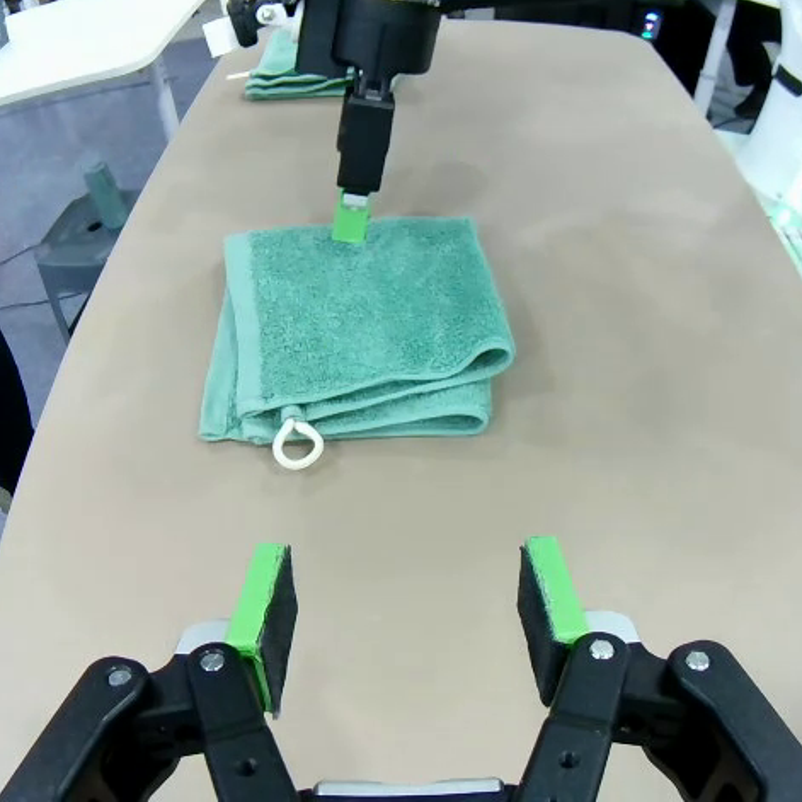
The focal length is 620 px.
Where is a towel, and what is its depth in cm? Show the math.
Position in the image: (380, 337)
Edge pixels: (216, 335), (507, 323)
Apparent span = √((507 - 216)² + (335 - 323)²) = 291 px
True span ≈ 20.0 cm
Distance from the camera = focal length × true span / apparent span = 620 × 20.0 / 291 = 42.6 cm
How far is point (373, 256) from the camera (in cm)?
43.8
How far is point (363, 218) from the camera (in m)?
0.40
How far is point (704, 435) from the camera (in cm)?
36.8
